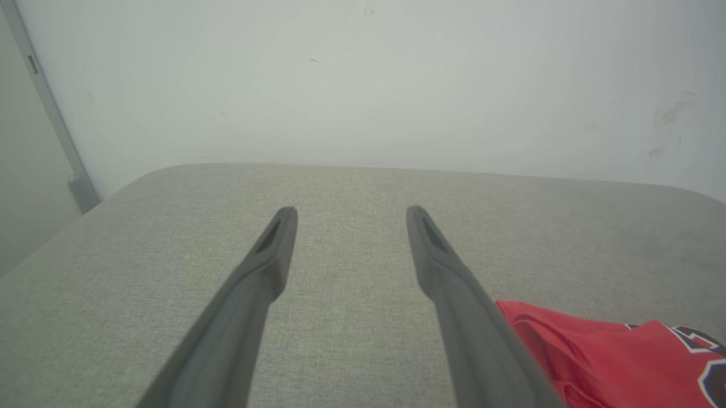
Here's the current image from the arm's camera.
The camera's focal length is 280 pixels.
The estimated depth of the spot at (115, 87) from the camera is 601mm.
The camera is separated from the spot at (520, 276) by 276mm.
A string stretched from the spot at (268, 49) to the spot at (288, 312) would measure 529mm.
